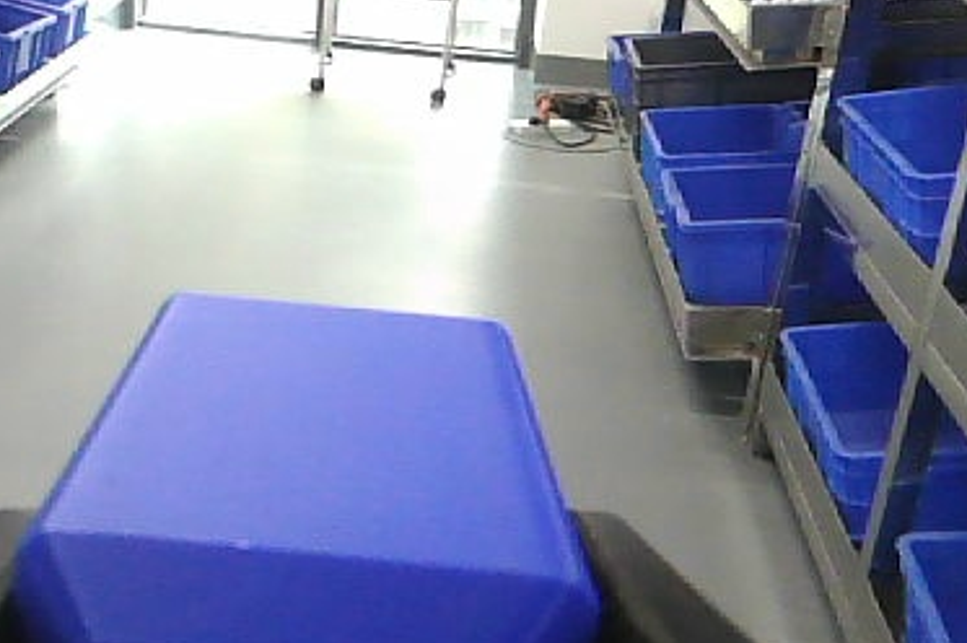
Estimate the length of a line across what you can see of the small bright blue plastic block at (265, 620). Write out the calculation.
Real size ≈ 4.7 cm
Opposite edges: (19, 620), (597, 620)
Size in the image = 597 - 19 = 578 px
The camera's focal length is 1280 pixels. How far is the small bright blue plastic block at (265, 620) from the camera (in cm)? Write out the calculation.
Depth = focal length * real size / size in the image = 1280 * 4.7 / 578 = 10.4 cm
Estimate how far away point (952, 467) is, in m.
1.592
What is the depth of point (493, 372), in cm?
13.4
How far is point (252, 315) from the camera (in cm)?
14.7
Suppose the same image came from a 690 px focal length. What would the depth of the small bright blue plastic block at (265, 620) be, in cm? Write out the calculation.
Depth = focal length * real size / size in the image = 690 * 4.7 / 578 = 5.6 cm
